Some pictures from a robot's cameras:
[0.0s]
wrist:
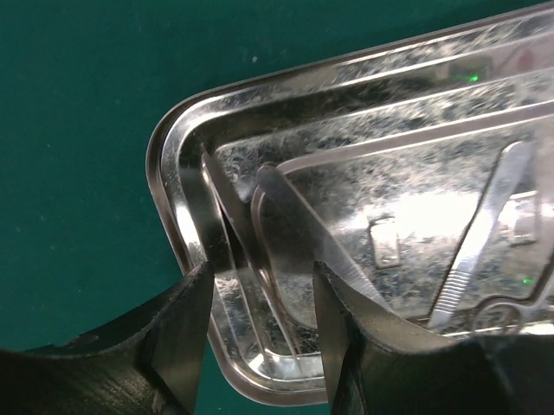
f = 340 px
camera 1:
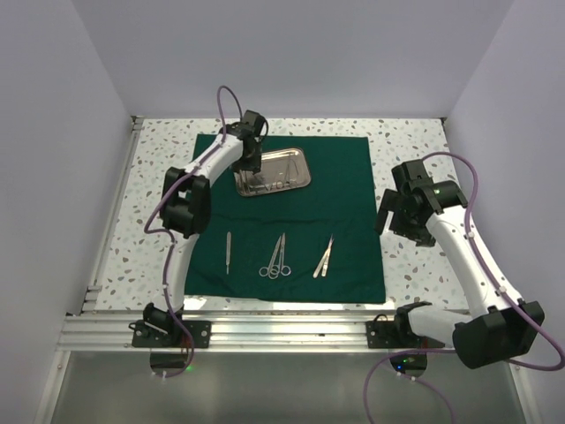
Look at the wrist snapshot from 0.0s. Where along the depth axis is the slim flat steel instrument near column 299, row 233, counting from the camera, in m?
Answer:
0.158 m.
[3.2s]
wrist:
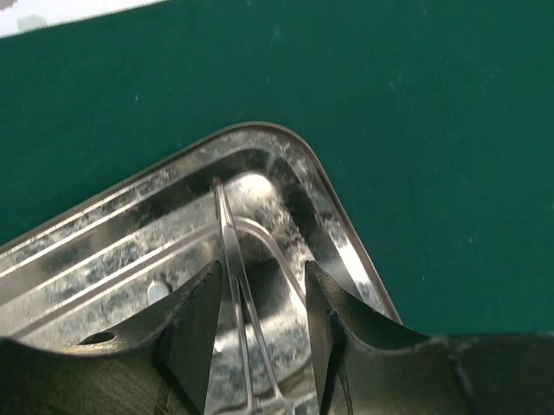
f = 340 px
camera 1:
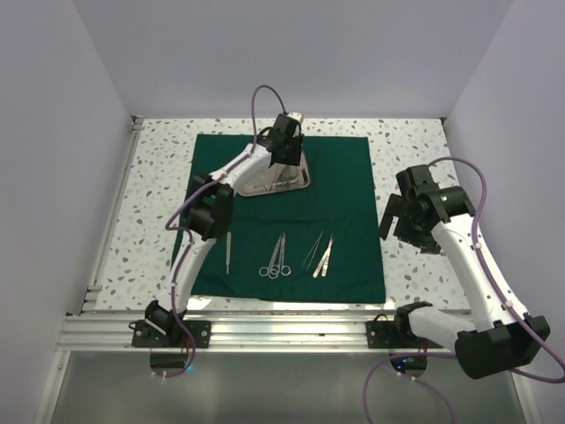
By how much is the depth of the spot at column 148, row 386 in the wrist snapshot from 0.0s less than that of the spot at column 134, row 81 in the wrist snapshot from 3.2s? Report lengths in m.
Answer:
0.083 m.
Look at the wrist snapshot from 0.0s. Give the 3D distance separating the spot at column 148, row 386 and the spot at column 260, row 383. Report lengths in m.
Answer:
0.134 m.
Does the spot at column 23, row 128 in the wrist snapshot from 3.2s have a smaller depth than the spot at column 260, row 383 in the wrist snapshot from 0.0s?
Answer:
Yes.
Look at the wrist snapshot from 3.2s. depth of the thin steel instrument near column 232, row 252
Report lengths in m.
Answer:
0.164 m.
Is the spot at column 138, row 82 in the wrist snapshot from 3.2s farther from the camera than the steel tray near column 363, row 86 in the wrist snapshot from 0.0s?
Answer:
Yes.
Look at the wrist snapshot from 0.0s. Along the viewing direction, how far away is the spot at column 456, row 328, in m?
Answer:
0.170 m.
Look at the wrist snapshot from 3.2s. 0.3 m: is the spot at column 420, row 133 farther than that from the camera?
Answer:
No.
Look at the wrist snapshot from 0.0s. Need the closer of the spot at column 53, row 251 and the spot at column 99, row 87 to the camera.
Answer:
The spot at column 99, row 87.
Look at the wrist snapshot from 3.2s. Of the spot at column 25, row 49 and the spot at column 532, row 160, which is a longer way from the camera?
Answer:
The spot at column 532, row 160.
